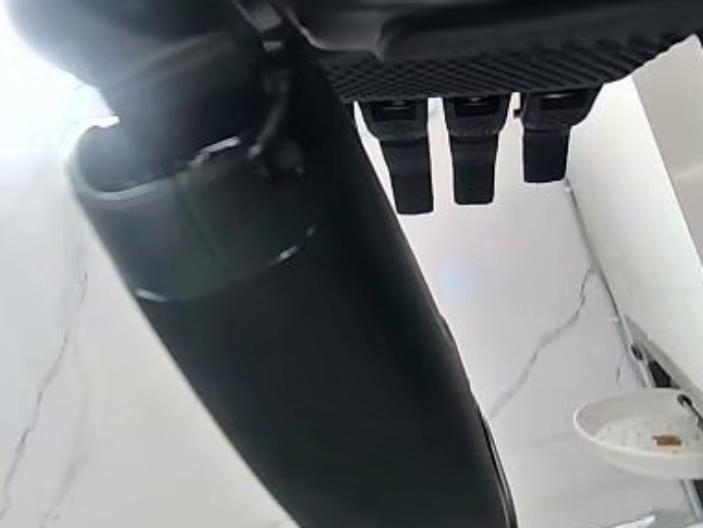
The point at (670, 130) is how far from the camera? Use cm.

Roughly 27.5 cm.

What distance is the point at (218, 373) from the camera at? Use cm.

The point at (218, 373) sits about 6.6 cm away.

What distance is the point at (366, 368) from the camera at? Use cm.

The camera is 6.5 cm from the point at (366, 368).

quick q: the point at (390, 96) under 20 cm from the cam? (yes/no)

Yes

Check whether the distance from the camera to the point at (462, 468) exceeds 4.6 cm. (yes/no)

Yes

